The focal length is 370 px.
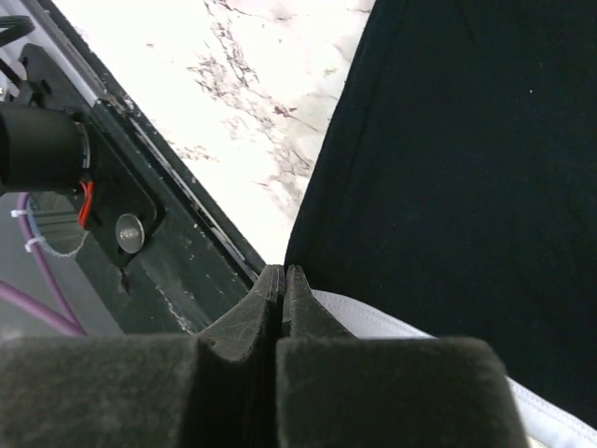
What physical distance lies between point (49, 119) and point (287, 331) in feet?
0.875

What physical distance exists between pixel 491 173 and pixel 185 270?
20.5 centimetres

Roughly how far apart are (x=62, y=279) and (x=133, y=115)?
17.3 cm

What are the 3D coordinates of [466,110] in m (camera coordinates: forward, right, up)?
(0.167, 0.076, 0.053)

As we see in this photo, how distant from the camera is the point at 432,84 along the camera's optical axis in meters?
0.171

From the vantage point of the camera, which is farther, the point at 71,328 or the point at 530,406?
the point at 71,328

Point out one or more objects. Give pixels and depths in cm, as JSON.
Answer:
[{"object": "black base rail", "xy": [159, 252], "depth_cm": 27.3}]

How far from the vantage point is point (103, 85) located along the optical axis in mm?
280

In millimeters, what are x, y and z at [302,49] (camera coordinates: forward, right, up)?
(204, 1, 99)

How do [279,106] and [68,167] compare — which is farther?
[68,167]

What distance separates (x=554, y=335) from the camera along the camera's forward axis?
0.166 metres

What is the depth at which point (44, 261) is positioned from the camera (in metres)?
0.338

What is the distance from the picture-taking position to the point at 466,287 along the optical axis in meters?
0.177

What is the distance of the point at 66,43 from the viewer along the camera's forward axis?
11.42 inches

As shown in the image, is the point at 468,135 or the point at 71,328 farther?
the point at 71,328

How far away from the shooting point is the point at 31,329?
350 millimetres

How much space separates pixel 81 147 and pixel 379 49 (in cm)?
22.6

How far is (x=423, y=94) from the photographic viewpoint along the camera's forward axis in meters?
0.173
